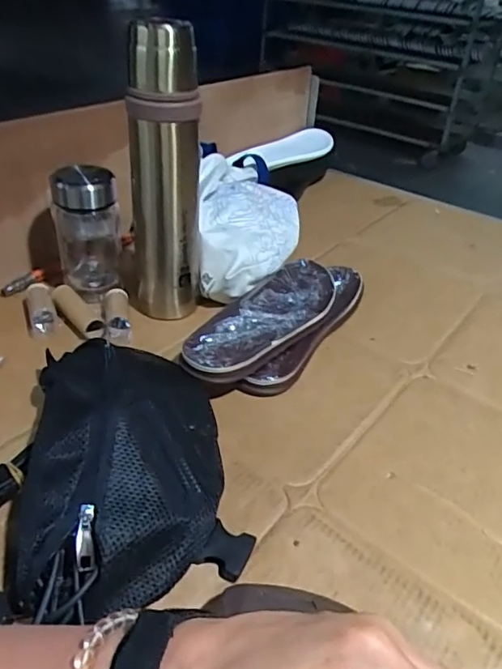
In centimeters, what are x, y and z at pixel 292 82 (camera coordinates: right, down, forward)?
(8.1, -48.8, 104.2)

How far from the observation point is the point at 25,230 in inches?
28.98

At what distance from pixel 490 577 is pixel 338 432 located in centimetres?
18.3

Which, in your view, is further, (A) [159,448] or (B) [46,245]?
(B) [46,245]

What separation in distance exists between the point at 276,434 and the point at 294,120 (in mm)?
765

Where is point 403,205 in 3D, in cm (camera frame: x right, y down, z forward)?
(29.6, -25.0, 104.2)

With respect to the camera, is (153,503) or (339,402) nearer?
(153,503)

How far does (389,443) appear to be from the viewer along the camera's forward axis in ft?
1.784

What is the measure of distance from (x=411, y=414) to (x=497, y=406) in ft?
0.350

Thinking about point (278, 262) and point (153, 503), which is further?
point (278, 262)

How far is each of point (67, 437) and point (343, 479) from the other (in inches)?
9.85

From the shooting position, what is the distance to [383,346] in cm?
67.4

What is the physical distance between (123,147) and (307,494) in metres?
0.524

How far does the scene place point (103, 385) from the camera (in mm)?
449

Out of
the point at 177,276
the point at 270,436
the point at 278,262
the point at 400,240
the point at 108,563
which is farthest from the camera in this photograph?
the point at 400,240

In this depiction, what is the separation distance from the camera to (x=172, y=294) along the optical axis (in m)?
0.666

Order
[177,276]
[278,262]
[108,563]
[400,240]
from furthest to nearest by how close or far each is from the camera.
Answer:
[400,240] > [278,262] > [177,276] > [108,563]

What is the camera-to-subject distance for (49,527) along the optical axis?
36.8 centimetres

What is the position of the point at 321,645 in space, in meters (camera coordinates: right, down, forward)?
(0.025, 0.111, 0.193)

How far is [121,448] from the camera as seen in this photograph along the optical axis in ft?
1.344

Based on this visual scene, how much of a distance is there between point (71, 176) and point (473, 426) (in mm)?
523

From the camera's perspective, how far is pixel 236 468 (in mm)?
505

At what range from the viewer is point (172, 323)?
69.3 cm
